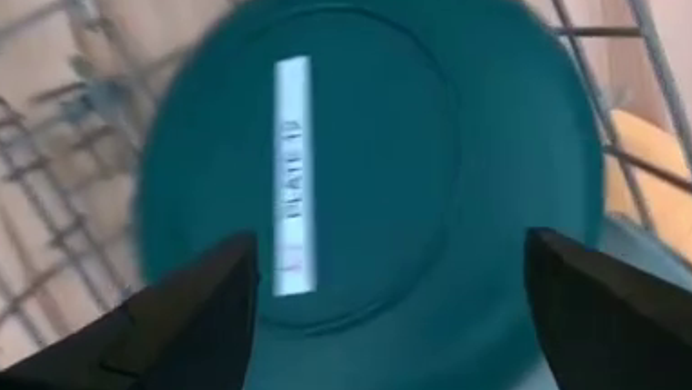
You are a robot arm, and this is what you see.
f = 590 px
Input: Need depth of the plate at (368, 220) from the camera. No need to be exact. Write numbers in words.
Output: one hundred ninety-four millimetres
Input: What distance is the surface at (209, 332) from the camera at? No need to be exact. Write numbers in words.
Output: seventy-seven millimetres
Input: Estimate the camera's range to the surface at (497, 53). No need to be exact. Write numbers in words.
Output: one hundred ninety millimetres
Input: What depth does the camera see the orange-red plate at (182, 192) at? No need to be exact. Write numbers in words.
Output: no orange-red plate in this image
